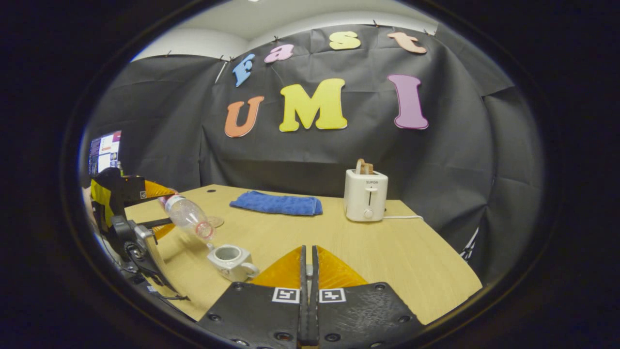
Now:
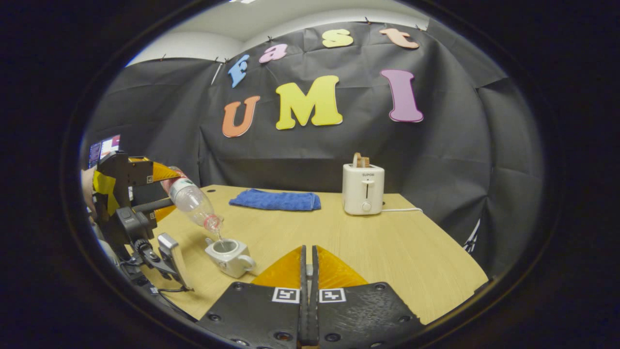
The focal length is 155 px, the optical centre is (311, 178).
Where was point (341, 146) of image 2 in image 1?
[345, 151]
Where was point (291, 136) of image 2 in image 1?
[294, 139]
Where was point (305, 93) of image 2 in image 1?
[310, 95]
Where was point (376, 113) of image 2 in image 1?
[381, 118]
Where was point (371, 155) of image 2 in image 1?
[374, 162]
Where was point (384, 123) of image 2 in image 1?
[389, 129]
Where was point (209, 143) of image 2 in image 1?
[211, 142]
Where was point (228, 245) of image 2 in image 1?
[231, 251]
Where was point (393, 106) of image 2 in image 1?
[398, 112]
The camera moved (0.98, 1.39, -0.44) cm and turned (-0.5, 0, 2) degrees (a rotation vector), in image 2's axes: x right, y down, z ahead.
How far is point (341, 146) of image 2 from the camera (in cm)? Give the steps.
In image 1: (345, 151)
Lens distortion: small
Corrected for the turn = (345, 151) rotated by (0.5, 0, -2) degrees = (344, 148)
Disparity in x = 344 - 341 = 3 px, too small to triangulate
Depth by eye: about 65.0 cm
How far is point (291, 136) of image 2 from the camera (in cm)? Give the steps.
In image 1: (294, 139)
Lens distortion: too large to triangulate
Depth by eye: about 74.5 cm
